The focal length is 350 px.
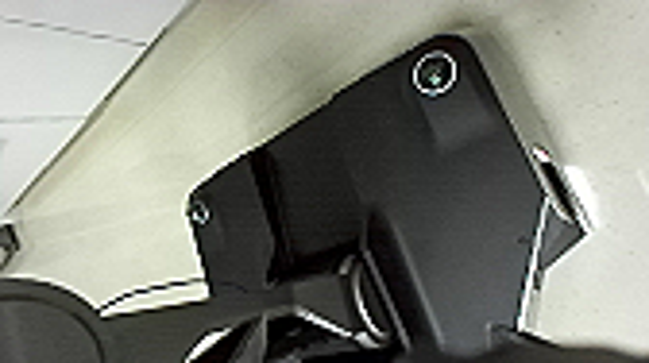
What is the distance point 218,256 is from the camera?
2.312ft

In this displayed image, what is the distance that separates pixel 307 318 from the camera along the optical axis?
0.41 m

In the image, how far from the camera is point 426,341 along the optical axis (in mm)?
462

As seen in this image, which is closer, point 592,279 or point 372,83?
point 372,83

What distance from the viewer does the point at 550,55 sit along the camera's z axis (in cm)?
60.0

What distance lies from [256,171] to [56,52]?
2.390 feet

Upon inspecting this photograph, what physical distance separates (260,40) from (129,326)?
0.83m

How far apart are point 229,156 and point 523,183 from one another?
82.4 centimetres

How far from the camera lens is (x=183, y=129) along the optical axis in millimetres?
1141

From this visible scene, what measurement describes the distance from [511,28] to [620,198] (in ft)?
1.13

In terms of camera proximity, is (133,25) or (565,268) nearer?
(565,268)

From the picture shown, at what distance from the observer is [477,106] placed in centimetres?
42.7

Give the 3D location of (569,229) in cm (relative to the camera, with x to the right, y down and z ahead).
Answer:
(29.8, 5.9, 42.2)

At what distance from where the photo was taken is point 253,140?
0.99 metres

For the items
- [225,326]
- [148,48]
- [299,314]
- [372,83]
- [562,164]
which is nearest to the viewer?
[225,326]

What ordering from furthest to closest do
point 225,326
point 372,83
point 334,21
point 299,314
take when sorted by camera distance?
point 334,21 → point 372,83 → point 299,314 → point 225,326

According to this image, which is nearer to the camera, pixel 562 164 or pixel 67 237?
pixel 562 164

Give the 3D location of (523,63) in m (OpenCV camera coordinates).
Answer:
(0.356, -0.210, 0.621)

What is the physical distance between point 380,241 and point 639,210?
17.50 inches

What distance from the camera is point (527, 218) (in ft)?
1.32

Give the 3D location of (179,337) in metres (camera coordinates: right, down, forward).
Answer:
(-0.111, 0.121, 0.268)

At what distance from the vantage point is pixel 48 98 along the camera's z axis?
1.09m

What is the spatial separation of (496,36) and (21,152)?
1.62 metres
